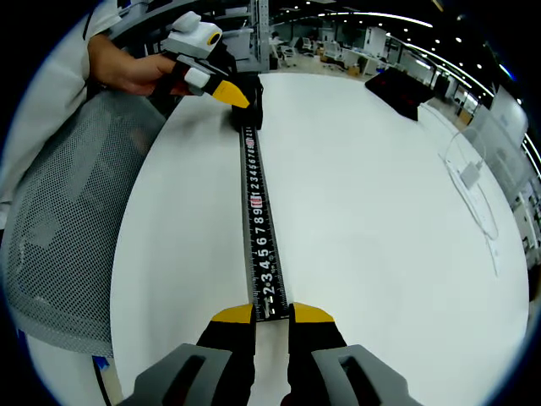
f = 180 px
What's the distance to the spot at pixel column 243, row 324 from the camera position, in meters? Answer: It's roughly 0.077 meters from the lens.
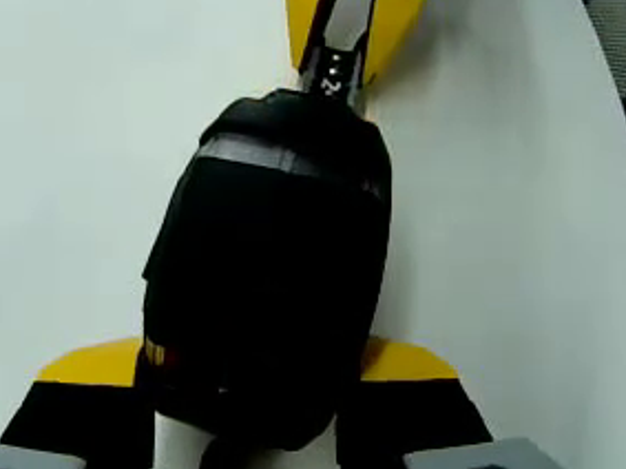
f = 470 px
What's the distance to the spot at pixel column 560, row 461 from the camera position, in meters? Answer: It's roughly 0.146 meters from the lens.
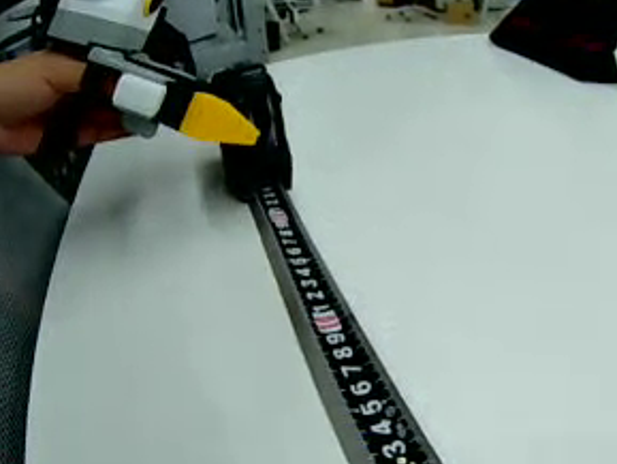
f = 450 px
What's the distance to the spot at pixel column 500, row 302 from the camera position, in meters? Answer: It's roughly 0.203 meters from the lens.
